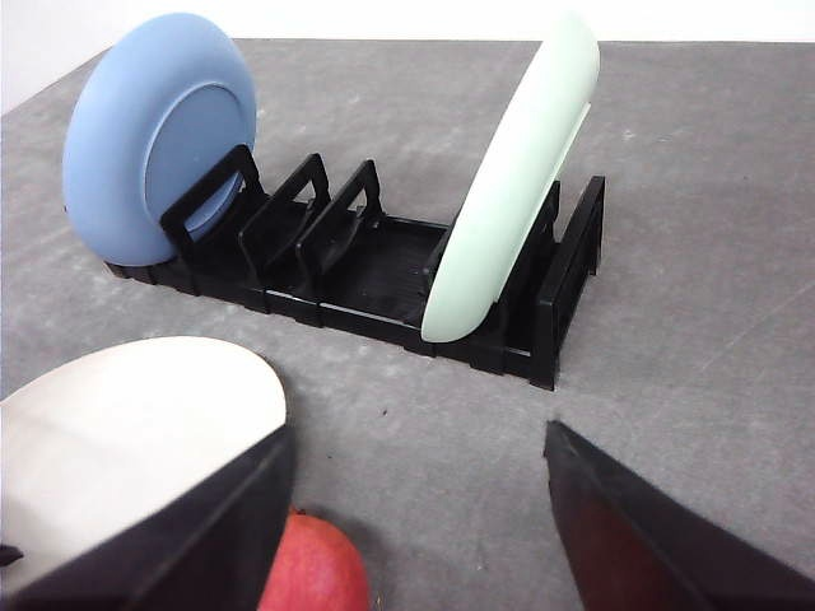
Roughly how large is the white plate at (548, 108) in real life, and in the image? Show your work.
True size ≈ 16.8 cm
Edge pixels: (436, 341), (586, 27)
Apparent size = sqrt((586 - 436)^2 + (341 - 27)^2) = 348 px
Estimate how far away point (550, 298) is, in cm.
30.8
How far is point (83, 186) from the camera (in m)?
0.367
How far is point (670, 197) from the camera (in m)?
0.458
